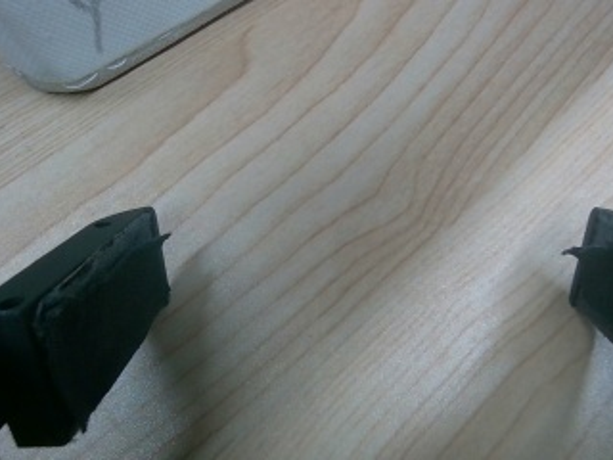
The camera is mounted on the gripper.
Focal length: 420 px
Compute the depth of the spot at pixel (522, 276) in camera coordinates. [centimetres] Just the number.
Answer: 9.9
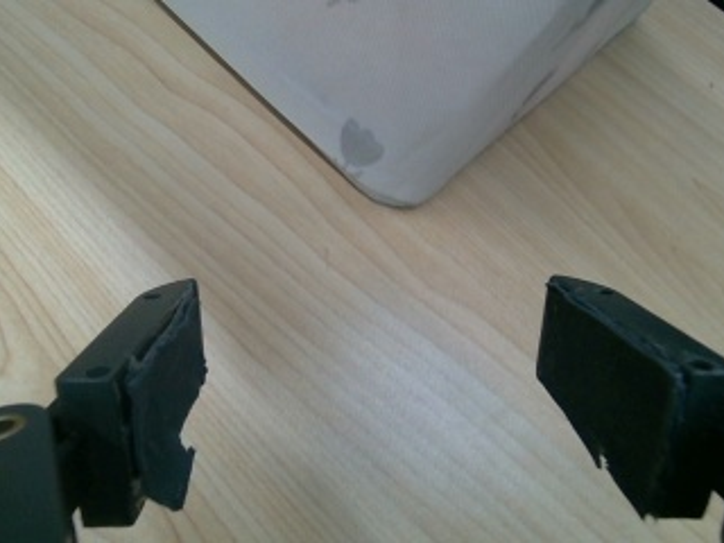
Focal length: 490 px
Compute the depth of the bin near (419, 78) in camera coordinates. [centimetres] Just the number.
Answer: 15.3
